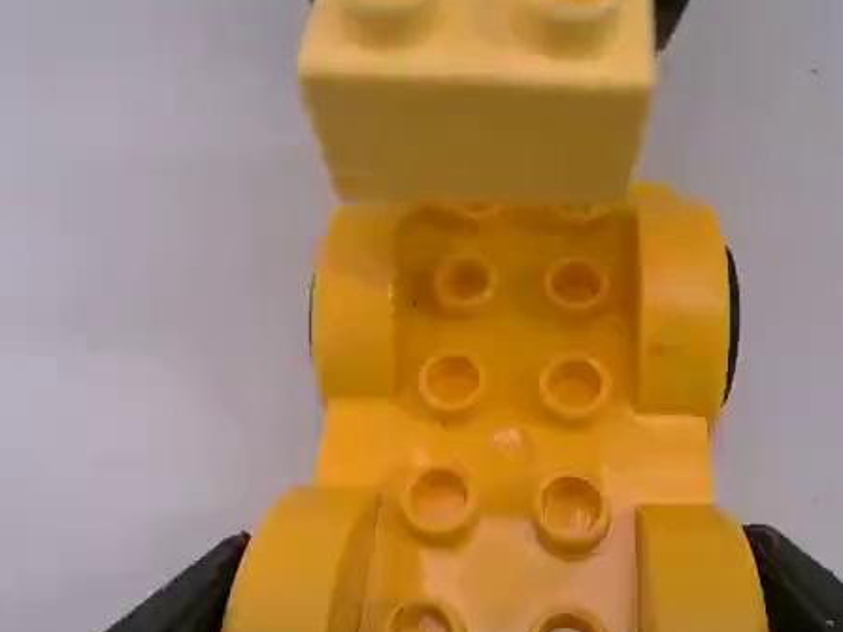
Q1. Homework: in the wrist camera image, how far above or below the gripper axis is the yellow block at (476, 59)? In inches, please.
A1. 2.5 inches up

